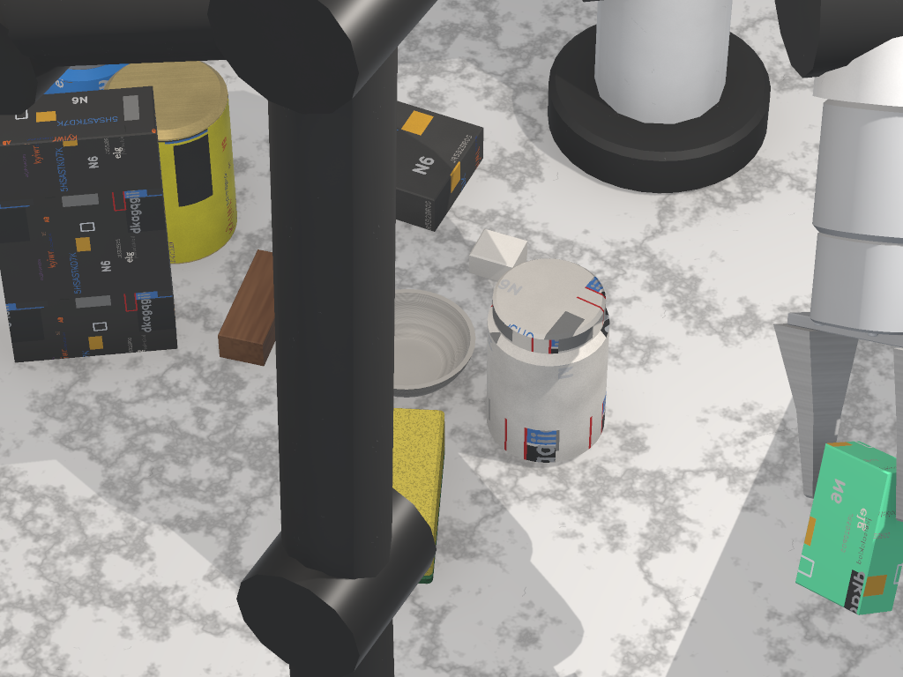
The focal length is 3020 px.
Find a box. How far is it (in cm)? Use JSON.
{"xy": [854, 530], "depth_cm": 143.9}
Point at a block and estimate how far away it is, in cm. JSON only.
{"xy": [251, 316], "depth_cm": 176.6}
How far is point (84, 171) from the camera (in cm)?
166.3
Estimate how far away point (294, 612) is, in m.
1.390
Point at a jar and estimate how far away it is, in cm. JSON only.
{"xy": [547, 360], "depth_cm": 164.8}
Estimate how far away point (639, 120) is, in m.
1.858
